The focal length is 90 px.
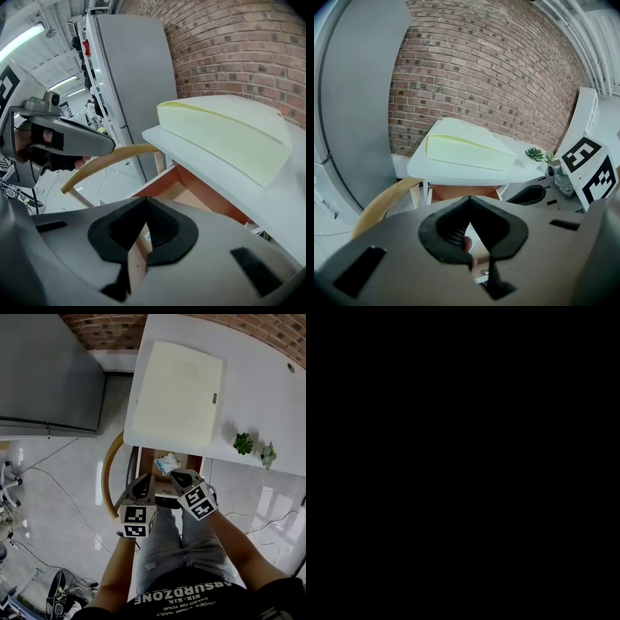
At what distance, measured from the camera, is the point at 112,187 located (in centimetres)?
99.7

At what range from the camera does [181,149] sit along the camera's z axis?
0.520 feet

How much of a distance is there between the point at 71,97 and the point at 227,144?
6.874m

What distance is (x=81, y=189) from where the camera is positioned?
1005 millimetres

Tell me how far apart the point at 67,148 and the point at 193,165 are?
0.161m

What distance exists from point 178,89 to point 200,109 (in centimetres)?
82.2

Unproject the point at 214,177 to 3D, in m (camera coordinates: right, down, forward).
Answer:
(0.079, 0.032, 0.102)

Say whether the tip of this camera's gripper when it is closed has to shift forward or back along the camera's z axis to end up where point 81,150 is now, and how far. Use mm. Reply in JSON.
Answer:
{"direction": "back", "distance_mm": 19}

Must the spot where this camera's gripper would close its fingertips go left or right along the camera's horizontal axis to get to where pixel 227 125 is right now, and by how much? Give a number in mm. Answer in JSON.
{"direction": "right", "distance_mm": 105}

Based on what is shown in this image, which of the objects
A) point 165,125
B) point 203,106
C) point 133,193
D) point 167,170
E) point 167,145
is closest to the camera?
point 203,106

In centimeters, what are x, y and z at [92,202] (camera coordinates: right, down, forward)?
(-69.6, 58.2, 84.0)

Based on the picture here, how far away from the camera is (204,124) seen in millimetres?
121

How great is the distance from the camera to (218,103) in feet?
0.459

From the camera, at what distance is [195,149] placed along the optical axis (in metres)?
0.149

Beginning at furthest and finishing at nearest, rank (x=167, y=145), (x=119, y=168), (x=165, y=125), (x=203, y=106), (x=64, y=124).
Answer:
(x=119, y=168) → (x=165, y=125) → (x=167, y=145) → (x=203, y=106) → (x=64, y=124)

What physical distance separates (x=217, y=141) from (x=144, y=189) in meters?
0.257

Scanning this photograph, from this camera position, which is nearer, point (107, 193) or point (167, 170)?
point (167, 170)

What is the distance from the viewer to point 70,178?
0.225 metres

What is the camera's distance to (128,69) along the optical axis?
430mm

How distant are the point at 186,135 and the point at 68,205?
153.5 centimetres

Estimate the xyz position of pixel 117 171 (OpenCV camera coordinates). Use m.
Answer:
(-0.504, 0.262, 1.209)

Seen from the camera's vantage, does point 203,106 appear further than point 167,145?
No

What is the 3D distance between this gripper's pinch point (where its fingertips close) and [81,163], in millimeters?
103

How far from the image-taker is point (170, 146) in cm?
17.3

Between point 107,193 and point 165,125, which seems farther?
point 107,193

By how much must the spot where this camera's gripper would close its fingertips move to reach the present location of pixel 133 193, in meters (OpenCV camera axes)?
(-0.049, 0.085, 0.179)

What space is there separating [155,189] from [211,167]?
9.96 inches
